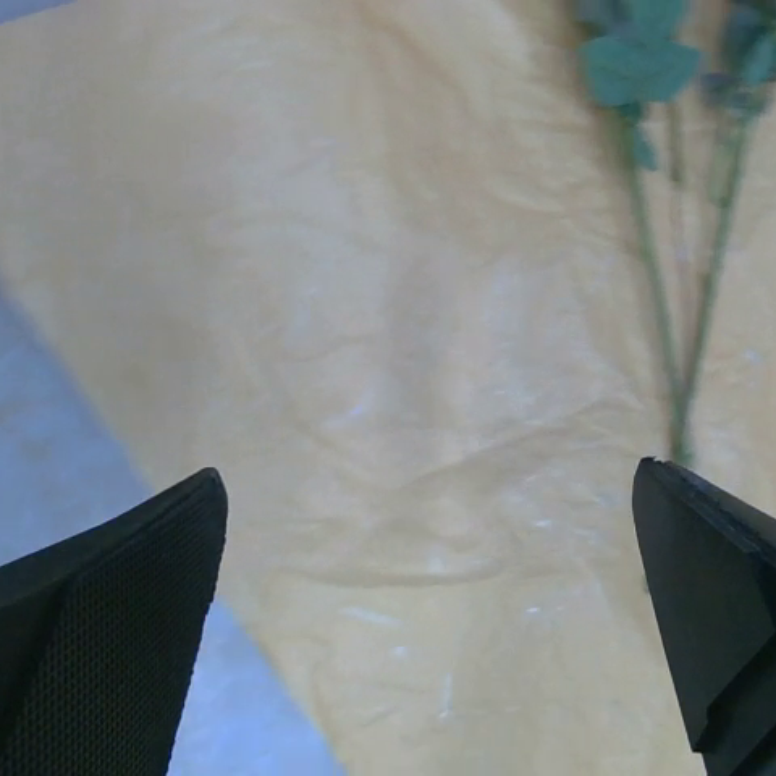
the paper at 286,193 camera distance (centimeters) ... 33.3
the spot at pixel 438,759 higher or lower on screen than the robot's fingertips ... lower
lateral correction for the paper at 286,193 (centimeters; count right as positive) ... -7.3
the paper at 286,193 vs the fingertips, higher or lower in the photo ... higher
